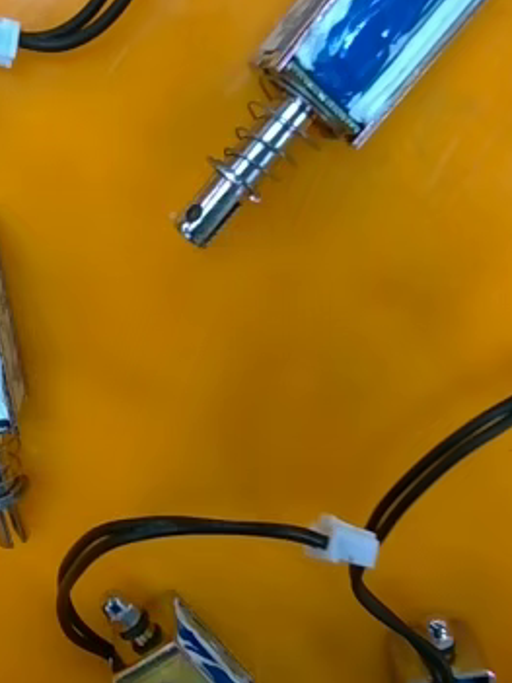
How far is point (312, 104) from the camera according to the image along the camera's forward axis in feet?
0.320

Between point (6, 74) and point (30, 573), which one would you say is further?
point (30, 573)

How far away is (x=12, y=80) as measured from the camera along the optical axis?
10.3 centimetres

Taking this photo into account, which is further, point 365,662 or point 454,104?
point 365,662

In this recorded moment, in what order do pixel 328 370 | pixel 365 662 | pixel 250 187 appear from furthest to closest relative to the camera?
pixel 365 662, pixel 328 370, pixel 250 187

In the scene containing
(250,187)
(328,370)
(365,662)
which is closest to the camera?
(250,187)

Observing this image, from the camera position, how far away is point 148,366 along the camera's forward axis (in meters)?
0.119

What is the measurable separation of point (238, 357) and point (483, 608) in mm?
68

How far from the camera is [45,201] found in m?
0.109

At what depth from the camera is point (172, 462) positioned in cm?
12.5

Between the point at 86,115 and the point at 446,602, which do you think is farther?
the point at 446,602

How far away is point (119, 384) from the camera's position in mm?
119

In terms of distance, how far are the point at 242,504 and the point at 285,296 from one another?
0.037 m

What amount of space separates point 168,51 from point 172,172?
1.6cm

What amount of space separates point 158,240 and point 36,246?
0.059 feet

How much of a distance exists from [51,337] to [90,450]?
20 millimetres

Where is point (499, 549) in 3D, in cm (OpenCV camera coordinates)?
(4.3, 3.7, 13.9)

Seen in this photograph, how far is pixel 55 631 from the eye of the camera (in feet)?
0.433

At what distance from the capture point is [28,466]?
121mm

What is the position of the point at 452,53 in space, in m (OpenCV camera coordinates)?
(0.027, -0.039, 0.111)

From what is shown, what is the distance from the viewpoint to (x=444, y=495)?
13.3cm

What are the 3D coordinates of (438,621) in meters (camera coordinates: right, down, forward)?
(0.032, 0.049, 0.133)
